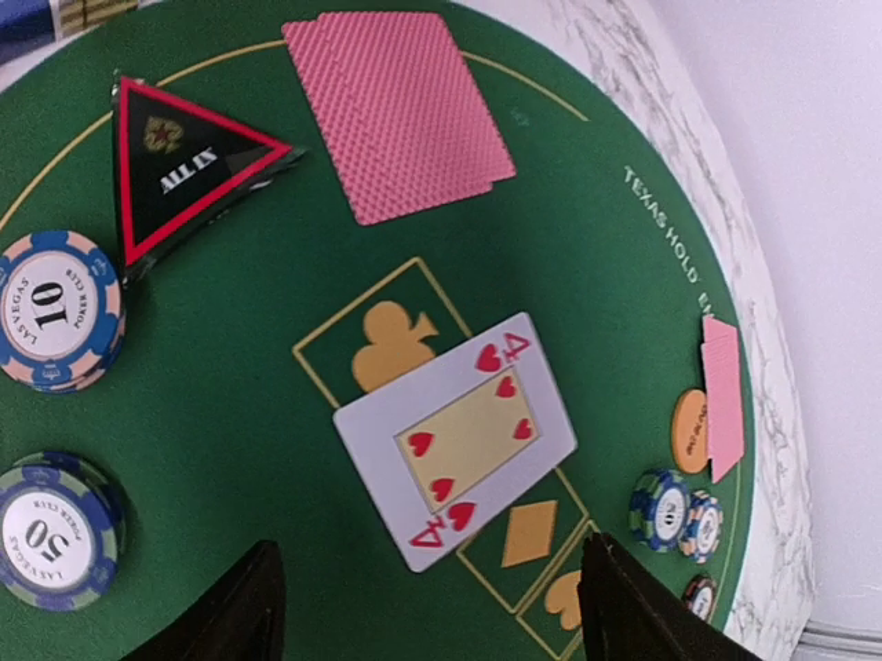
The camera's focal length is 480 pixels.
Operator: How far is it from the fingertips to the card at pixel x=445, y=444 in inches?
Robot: 2.7 inches
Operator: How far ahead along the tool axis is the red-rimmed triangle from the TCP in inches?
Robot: 2.6 inches
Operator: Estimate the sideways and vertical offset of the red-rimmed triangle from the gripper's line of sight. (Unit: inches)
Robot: Left: 2.8 inches / up: 3.1 inches
